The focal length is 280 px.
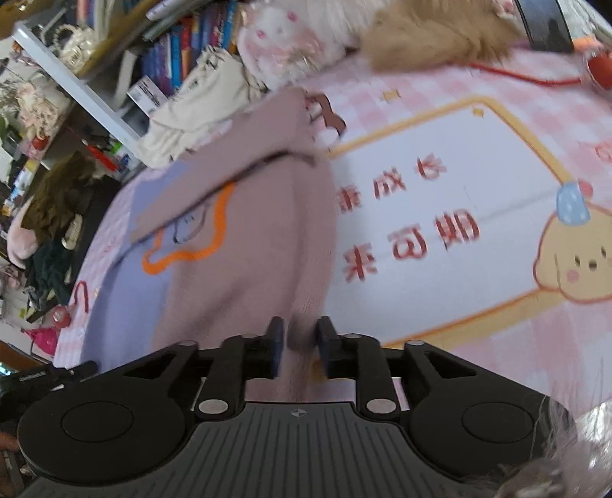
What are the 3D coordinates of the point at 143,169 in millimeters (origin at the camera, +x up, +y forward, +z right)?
(235, 670, -416)

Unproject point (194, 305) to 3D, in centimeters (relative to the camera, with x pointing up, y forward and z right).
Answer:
(-3.9, 21.1, -8.0)

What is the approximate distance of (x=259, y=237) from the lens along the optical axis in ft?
0.770

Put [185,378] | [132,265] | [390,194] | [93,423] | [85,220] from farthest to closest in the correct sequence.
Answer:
[85,220], [132,265], [390,194], [185,378], [93,423]

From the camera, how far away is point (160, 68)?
1.679ft

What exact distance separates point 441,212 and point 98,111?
2.389 ft

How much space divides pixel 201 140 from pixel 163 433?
55.5cm

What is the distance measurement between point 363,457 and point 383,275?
145 mm

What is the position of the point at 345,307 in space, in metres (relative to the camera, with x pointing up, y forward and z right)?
(-0.033, 0.179, 0.031)

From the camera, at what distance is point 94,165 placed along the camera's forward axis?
0.739m

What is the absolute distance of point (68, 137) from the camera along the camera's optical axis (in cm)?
73.3

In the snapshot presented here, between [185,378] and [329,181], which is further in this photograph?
[329,181]

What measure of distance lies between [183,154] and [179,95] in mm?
186

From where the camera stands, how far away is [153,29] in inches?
16.03

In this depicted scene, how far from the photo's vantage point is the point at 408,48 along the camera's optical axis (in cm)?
26.3

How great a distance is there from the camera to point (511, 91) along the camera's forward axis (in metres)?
0.192

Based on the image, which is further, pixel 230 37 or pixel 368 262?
pixel 230 37

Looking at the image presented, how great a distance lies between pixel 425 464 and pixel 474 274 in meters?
0.137

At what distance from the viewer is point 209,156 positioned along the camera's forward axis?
37.6 centimetres

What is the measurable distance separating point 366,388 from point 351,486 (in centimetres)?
3.0

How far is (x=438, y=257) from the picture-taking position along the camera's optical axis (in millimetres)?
163

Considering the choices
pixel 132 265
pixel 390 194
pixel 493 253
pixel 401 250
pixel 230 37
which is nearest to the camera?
pixel 493 253
